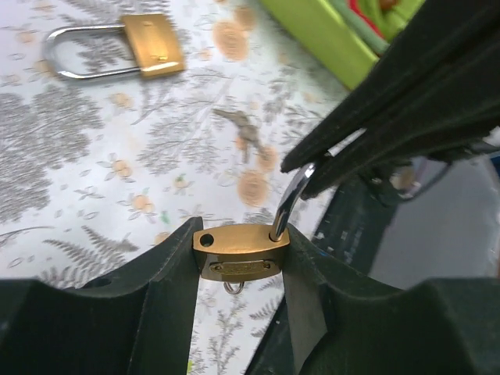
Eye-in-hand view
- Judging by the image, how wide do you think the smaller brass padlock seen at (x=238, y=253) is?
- 1.4 in
